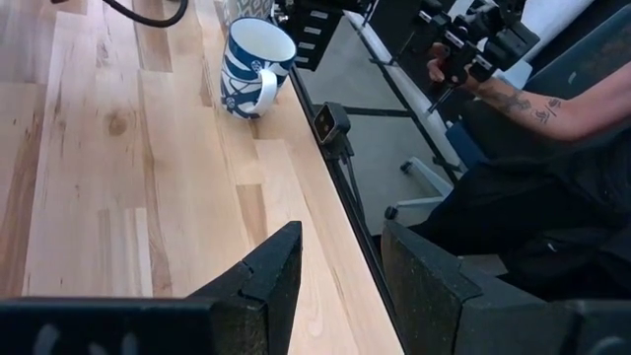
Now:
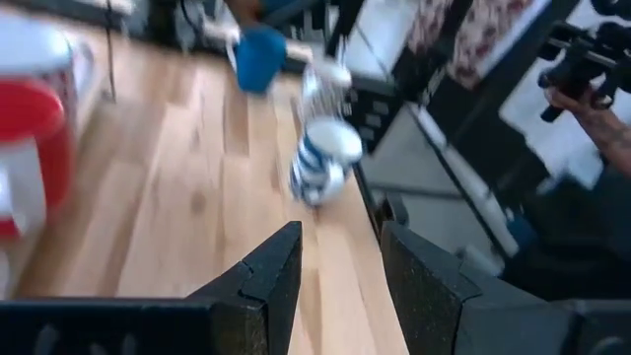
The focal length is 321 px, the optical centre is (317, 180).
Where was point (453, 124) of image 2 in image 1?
[397, 38]
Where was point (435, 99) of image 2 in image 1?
[379, 11]
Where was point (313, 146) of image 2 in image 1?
[239, 49]
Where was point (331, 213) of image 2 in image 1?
[270, 124]
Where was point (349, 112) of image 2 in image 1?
[284, 19]
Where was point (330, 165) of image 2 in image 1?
[262, 70]
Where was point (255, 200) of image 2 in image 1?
[184, 117]
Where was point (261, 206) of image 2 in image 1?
[192, 123]
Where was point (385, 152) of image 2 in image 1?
[328, 68]
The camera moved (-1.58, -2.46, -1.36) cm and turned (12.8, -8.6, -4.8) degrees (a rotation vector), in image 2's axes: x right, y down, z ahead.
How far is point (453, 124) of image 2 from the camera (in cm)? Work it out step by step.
In image 1: (397, 38)
Lens distortion: small
With the camera's turn undone = (397, 38) rotated by (-12.8, 8.6, 4.8) degrees = (452, 121)
Parallax in y = 121 - 124 = -3 px, too small to triangulate
Estimated depth ≈ 249.3 cm
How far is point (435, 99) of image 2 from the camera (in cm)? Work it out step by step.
In image 1: (379, 11)
Lens distortion: small
With the camera's turn undone = (379, 11) rotated by (-12.8, 8.6, 4.8) degrees = (434, 97)
Parallax in y = 97 - 99 = -2 px, too small to triangulate
Estimated depth ≈ 270.2 cm
